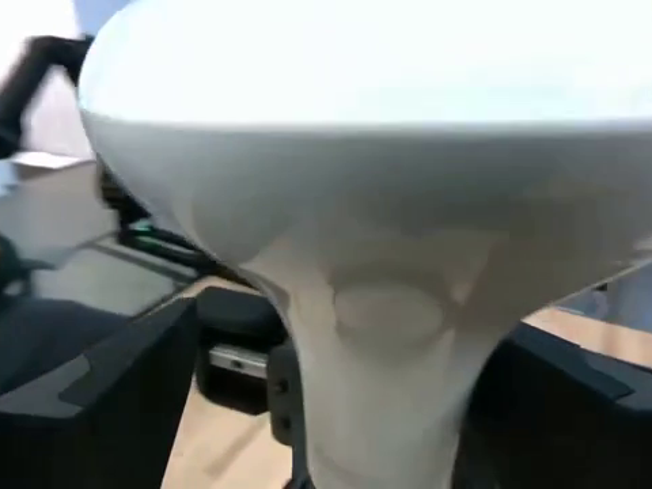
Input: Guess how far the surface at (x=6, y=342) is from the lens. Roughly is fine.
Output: about 25 in
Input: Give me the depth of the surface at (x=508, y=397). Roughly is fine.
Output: about 3 in
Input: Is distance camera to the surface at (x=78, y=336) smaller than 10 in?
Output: nope
